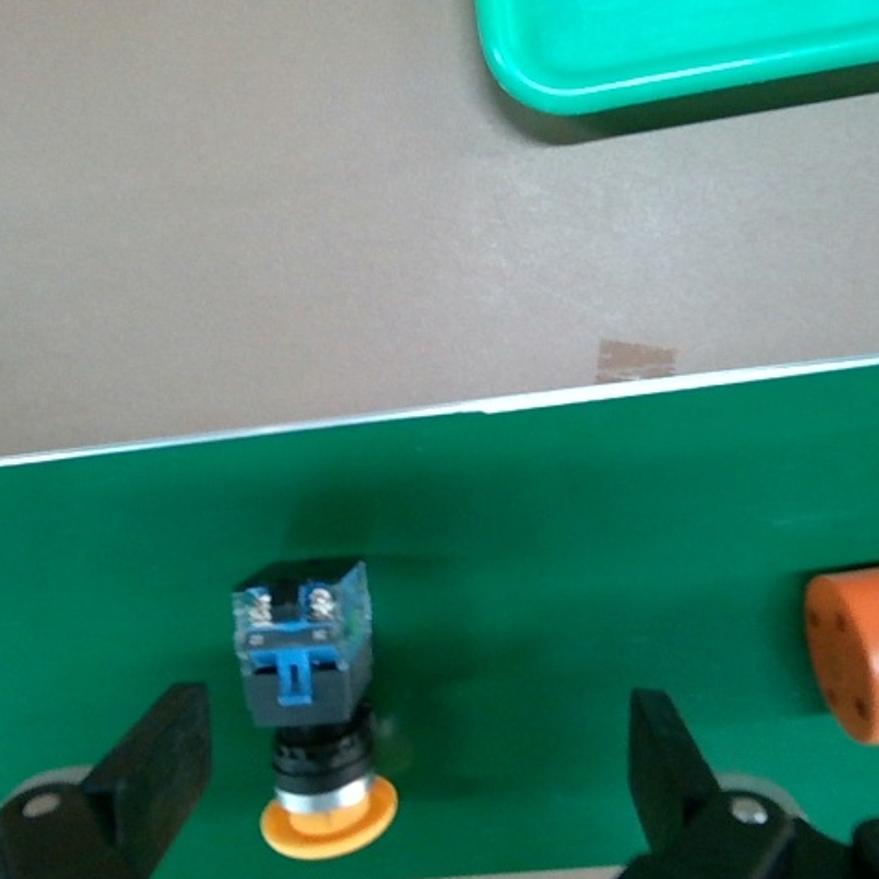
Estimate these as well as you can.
Prompt: With depth held fixed, what translation aligns the gripper with the yellow button near <311, 711>? No need to be exact.
Response: 30 millimeters to the left / 9 millimeters down.

Prompt: How far forward is the yellow button near <311, 711>, measured from the fingertips along where the gripper points? No need to be exact.
Response: 15 millimeters.

